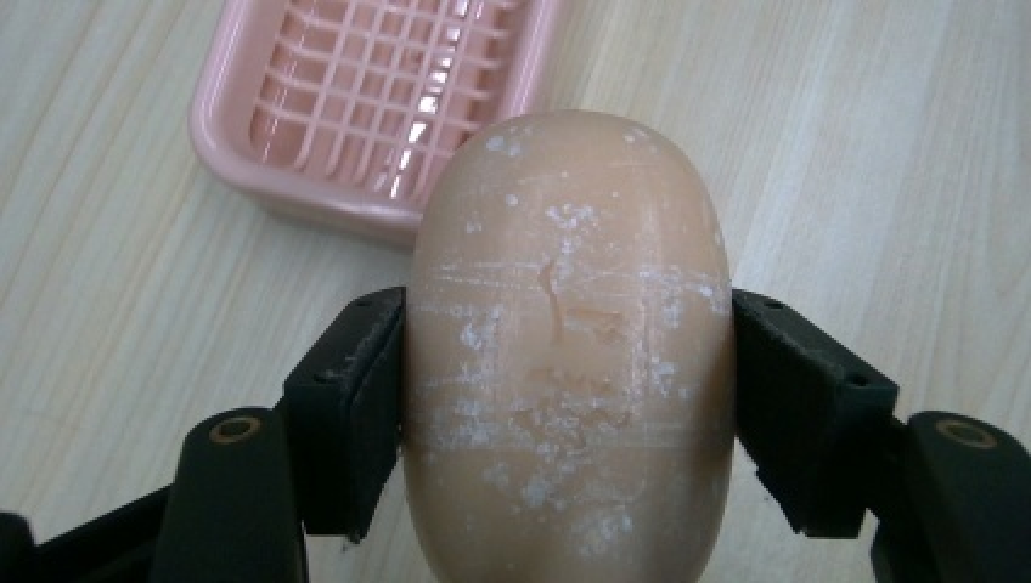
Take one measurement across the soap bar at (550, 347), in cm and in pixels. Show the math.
True span: about 5.2 cm
Edges: (404, 347), (733, 347)
Apparent span = 733 - 404 = 329 px
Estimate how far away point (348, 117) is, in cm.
15.4
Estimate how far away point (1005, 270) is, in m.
0.16
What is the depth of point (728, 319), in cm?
8.5
